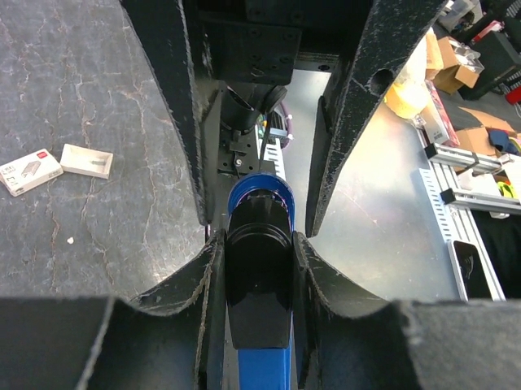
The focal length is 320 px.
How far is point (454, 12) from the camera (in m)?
3.582
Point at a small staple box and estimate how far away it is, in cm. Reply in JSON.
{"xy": [24, 174], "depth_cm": 33.7}
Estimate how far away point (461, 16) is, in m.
3.514
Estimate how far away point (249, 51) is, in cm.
14.3
